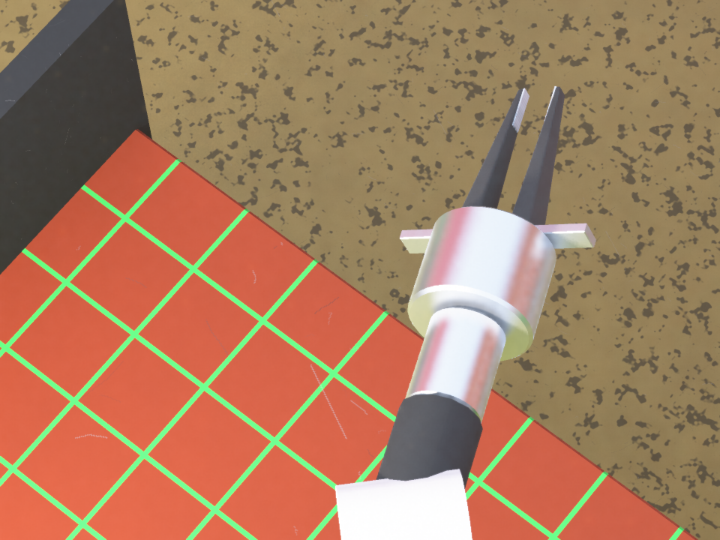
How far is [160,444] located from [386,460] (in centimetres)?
31.1

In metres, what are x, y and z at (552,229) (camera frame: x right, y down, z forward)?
(0.101, -0.022, 1.463)

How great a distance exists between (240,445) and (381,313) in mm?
122

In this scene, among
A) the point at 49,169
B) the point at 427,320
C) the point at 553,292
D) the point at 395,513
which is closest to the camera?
the point at 395,513

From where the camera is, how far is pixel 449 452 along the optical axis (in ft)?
4.564

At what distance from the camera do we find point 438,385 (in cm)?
141.1

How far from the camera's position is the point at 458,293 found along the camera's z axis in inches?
56.37

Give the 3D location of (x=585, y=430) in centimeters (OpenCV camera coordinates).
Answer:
(19.8, 14.1, 243.7)

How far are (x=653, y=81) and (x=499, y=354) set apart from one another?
3.851 feet

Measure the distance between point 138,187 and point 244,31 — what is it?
876 millimetres

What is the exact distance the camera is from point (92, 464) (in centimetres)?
167.2

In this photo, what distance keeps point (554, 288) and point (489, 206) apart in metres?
0.998

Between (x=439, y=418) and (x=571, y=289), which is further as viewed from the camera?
(x=571, y=289)

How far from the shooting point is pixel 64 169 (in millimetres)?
1709

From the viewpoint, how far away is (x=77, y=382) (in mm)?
1694

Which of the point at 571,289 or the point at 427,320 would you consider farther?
the point at 571,289

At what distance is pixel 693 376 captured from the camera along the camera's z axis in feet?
8.056

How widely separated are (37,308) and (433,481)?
16.63 inches

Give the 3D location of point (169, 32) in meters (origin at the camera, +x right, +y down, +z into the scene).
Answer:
(-0.179, -0.223, 2.607)

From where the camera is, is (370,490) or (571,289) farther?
(571,289)

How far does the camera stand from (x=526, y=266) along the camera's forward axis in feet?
4.741

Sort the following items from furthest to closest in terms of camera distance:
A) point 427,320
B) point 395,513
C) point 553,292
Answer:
point 553,292 → point 427,320 → point 395,513

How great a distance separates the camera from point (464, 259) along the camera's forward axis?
143.8 centimetres
